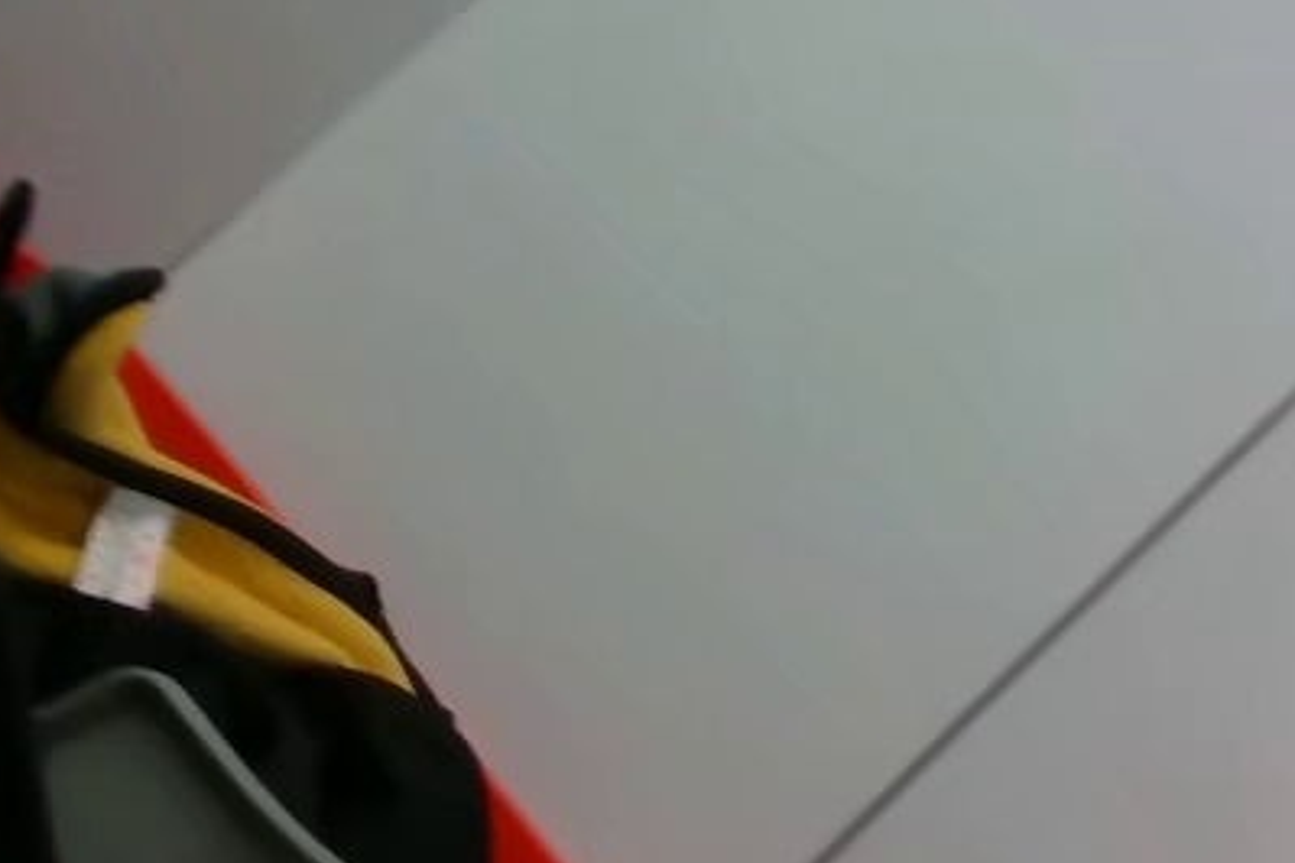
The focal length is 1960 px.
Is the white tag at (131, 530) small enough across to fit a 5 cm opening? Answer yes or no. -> Yes.
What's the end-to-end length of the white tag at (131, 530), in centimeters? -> 3.0 cm.
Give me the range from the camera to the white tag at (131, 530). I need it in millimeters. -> 555 mm.
